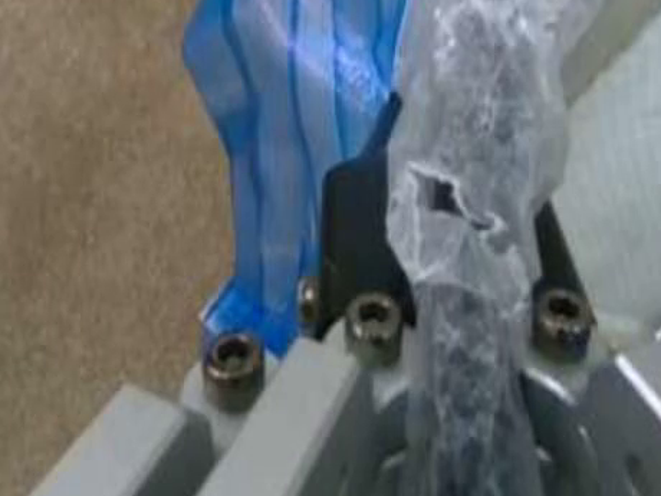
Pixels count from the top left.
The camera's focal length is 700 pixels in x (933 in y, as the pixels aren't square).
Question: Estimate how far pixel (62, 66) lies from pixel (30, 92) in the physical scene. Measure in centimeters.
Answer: The distance is about 2.5 centimeters.

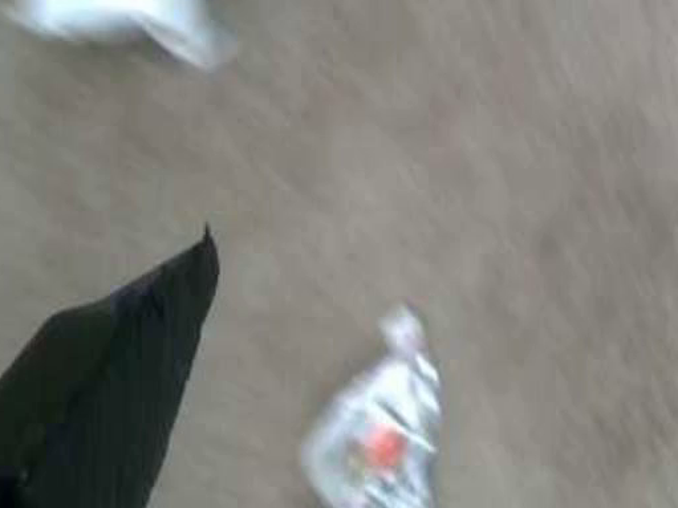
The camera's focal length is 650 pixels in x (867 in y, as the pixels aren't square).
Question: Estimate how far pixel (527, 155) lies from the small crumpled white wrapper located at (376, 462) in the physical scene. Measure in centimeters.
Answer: The distance is about 12.5 centimeters.

